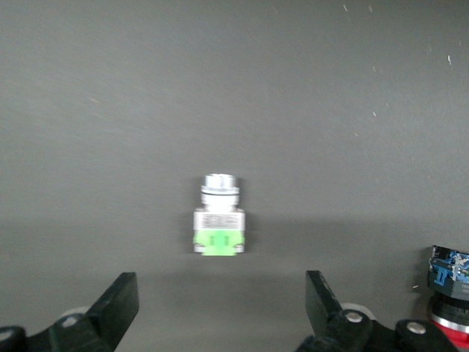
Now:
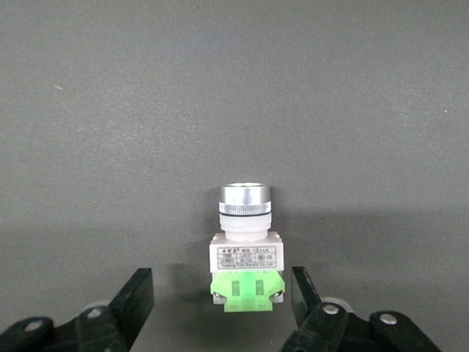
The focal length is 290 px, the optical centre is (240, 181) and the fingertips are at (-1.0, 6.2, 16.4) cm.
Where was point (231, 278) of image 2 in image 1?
[209, 234]
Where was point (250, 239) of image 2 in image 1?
[222, 210]
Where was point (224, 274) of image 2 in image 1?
[204, 231]
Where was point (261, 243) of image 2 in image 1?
[229, 213]
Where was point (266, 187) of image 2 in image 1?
[235, 178]
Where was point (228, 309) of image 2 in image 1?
[206, 253]
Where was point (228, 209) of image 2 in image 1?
[208, 190]
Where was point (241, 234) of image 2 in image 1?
[216, 207]
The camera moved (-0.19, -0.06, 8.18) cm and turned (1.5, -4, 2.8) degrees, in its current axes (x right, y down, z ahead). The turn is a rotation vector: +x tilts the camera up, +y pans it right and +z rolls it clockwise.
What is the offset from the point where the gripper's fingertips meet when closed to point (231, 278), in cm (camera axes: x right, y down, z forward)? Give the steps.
Same point in image 1: (209, 234)
Lens distortion: small
Without the rotation = (209, 234) rotated by (-1.5, 4, -2.8) degrees = (232, 243)
Disparity in y = 243 − 278 = -35 px
Pixels from centre = 243 − 181 = 62 px
Depth = (focal length × move down − pixels from centre × move ahead) / disparity = (290 × (-0.06) − 62 × 8.18) / (-35) = (-17.4 − 507.16) / (-35) = -524.56 / (-35) = 15.0 cm
Right of the camera = (x − centre x) × depth / focal length = (231 − 240) × 15.0 / 290 = -0.5 cm
Down from the camera = (y − centre y) × depth / focal length = (278 − 181) × 15.0 / 290 = 5.0 cm
From the fingertips = (right, down, depth) − fingertips = (-0.5, 5.0, 15.0) − (-1.0, 6.2, 16.4) = (0.5, -1.2, -1.4) cm
If I closed now, would that point be between the fingertips? maybe
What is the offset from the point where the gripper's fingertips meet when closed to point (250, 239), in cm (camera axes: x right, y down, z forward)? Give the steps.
Same point in image 1: (222, 210)
Lens distortion: small
Without the rotation = (222, 210) rotated by (-1.5, 4, -2.8) degrees = (244, 218)
Disparity in y = 218 − 239 = -21 px
Pixels from centre = 218 − 181 = 37 px
Depth = (focal length × move down − pixels from centre × move ahead) / disparity = (290 × (-0.06) − 37 × 8.18) / (-21) = (-17.4 − 302.66) / (-21) = -320.06 / (-21) = 15.2 cm
Right of the camera = (x − centre x) × depth / focal length = (250 − 240) × 15.2 / 290 = 0.5 cm
Down from the camera = (y − centre y) × depth / focal length = (239 − 181) × 15.2 / 290 = 3.0 cm
From the fingertips = (right, down, depth) − fingertips = (0.5, 3.0, 15.2) − (-1.0, 6.2, 16.4) = (1.5, -3.2, -1.2) cm
If I closed now, would that point be between the fingertips? no
